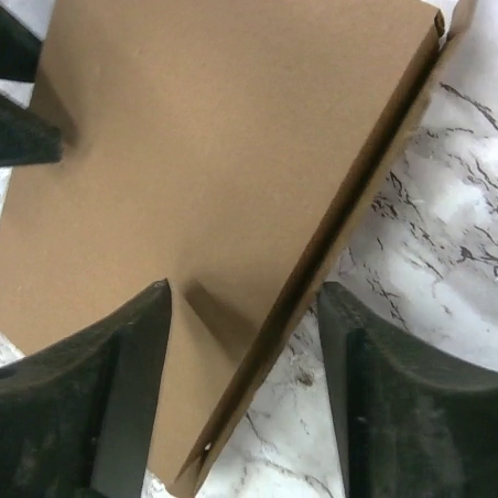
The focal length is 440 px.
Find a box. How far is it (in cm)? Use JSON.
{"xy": [236, 107], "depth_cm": 13.9}
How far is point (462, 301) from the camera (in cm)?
15.4
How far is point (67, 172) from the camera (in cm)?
17.2
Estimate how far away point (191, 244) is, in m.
0.154
